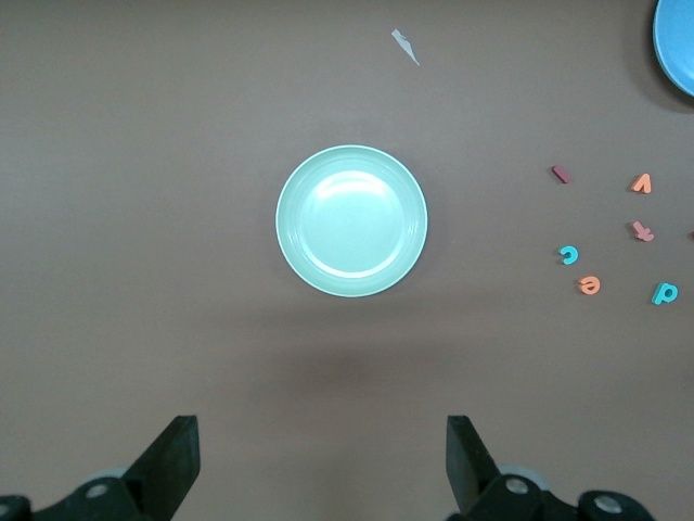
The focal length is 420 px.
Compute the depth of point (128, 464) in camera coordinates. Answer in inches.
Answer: around 24.4 inches
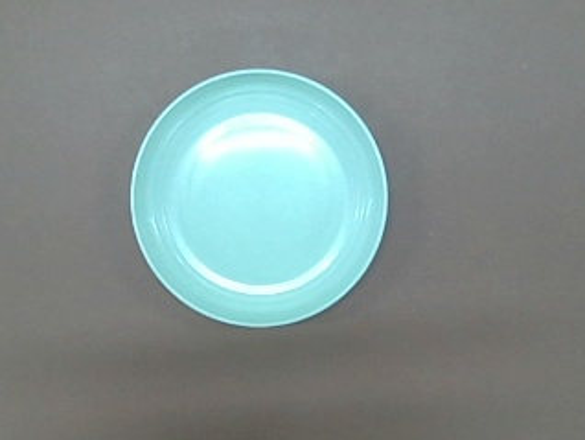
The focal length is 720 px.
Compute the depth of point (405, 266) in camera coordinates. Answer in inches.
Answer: around 22.8 inches
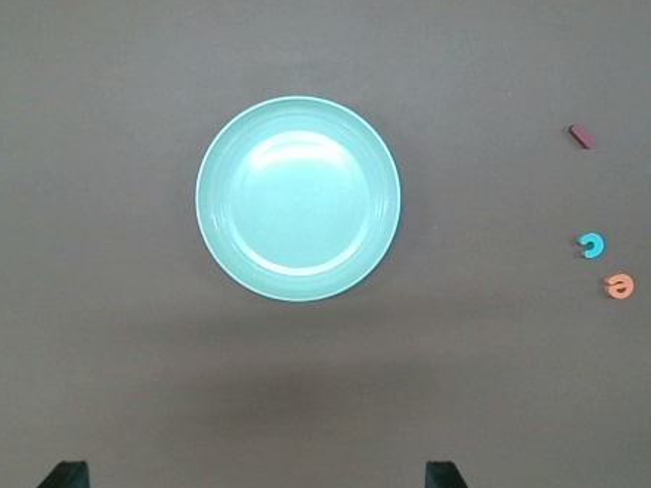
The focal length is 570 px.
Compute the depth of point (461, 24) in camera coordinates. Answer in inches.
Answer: around 22.0 inches
